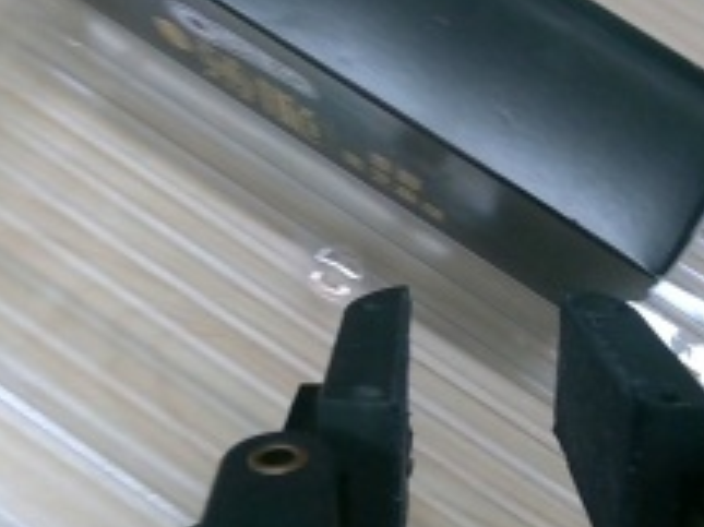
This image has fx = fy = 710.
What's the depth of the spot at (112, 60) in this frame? about 21.8 centimetres
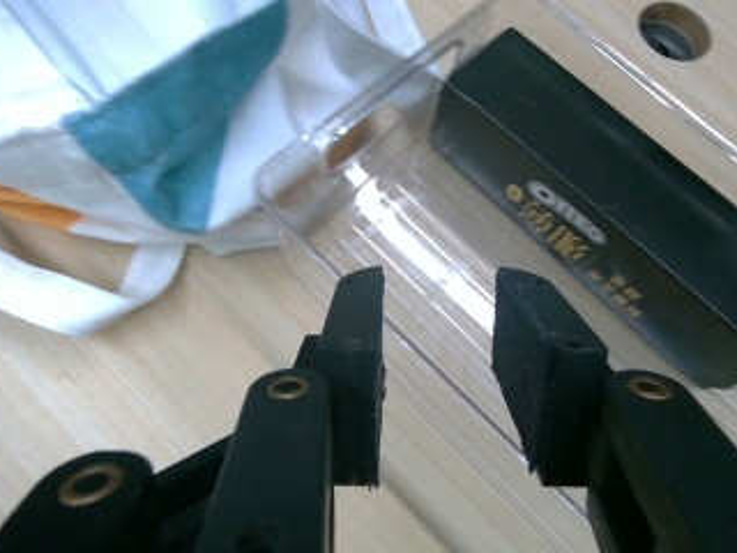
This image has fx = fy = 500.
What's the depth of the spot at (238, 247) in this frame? about 24.5 centimetres
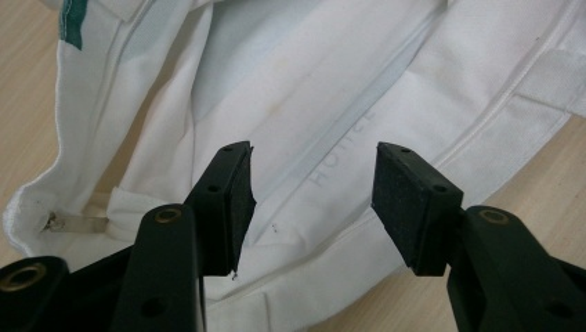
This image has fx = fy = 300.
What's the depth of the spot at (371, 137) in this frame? about 16.3 centimetres
